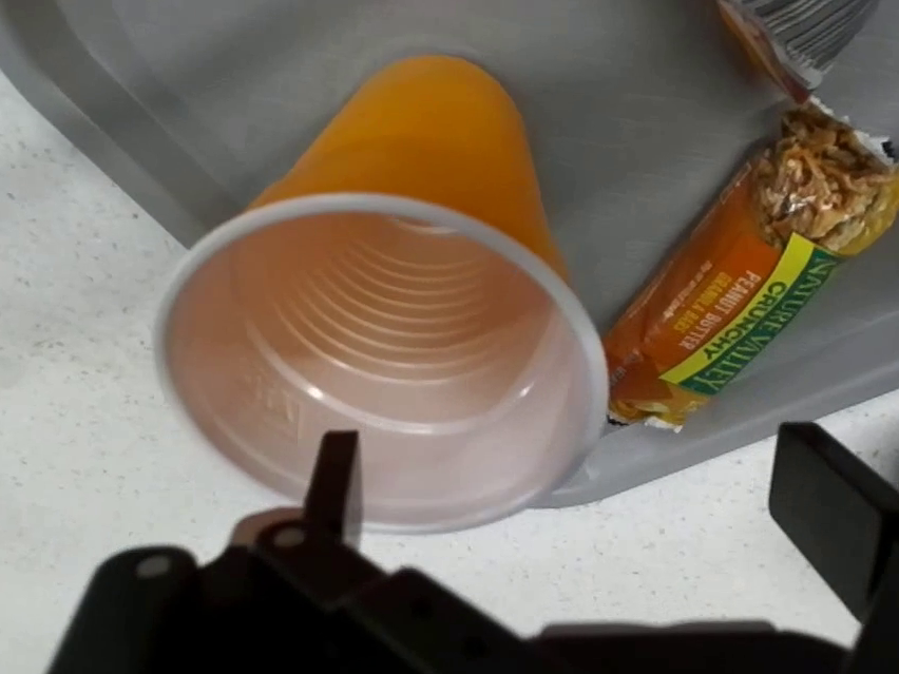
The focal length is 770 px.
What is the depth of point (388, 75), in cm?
22.4
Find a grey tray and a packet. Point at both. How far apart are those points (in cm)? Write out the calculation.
Grey tray: at (192, 91), depth: about 24.5 cm
Packet: at (811, 201), depth: about 22.1 cm
Difference in the image plane: about 18.9 cm
Depth difference = 24.5 - 22.1 = 2.4 cm
Distance = sqrt(difference in the image plane^2 + depth difference^2) = sqrt(18.9^2 + 2.4^2) = 19.1 cm
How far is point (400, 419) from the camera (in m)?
0.20
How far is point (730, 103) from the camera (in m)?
0.23
